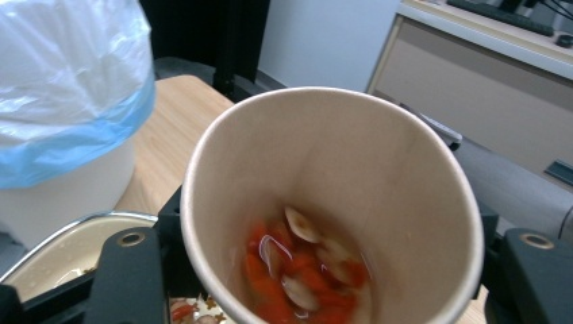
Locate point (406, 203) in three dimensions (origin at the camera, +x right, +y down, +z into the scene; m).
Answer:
(0.039, 0.013, 0.095)

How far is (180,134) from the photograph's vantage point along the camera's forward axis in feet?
1.569

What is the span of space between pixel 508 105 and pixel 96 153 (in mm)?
1379

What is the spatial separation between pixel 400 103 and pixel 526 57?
19.93 inches

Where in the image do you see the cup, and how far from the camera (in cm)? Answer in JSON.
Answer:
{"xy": [338, 196], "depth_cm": 12.8}

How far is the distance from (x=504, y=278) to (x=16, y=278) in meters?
0.224

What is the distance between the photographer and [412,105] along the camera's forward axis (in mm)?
1390

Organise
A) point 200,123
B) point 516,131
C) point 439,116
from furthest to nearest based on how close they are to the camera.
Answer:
1. point 439,116
2. point 516,131
3. point 200,123

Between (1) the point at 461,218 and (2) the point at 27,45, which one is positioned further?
(2) the point at 27,45

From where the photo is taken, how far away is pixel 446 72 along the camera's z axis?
1.236 meters

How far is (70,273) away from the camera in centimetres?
18.8

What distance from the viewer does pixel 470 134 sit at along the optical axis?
1.270 metres

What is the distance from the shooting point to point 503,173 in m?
1.714

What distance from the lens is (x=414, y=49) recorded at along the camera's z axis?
1.284 metres

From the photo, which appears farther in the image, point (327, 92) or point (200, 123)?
point (200, 123)

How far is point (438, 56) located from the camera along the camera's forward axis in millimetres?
1231

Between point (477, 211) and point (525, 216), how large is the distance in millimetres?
1825

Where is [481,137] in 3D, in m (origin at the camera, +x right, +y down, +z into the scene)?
(0.837, -0.106, 1.244)
